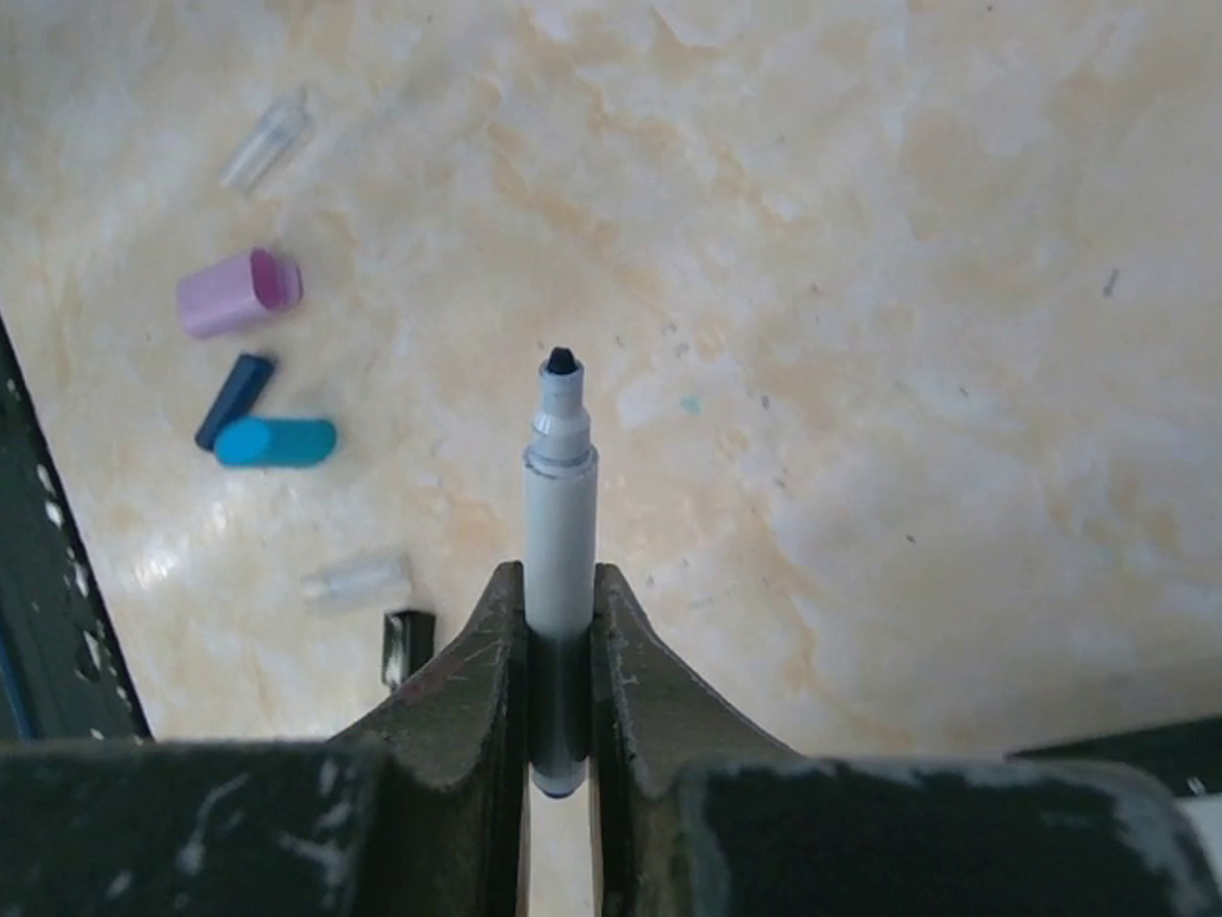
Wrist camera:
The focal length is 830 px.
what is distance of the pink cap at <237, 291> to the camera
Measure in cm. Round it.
I'd say 28 centimetres.
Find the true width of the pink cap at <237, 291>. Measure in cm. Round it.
2 centimetres or so.
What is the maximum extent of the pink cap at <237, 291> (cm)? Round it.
Probably 5 centimetres.
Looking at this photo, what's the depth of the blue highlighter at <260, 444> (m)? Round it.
Estimated at 0.26 metres.
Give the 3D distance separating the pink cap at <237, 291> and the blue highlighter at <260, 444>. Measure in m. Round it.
~0.06 metres
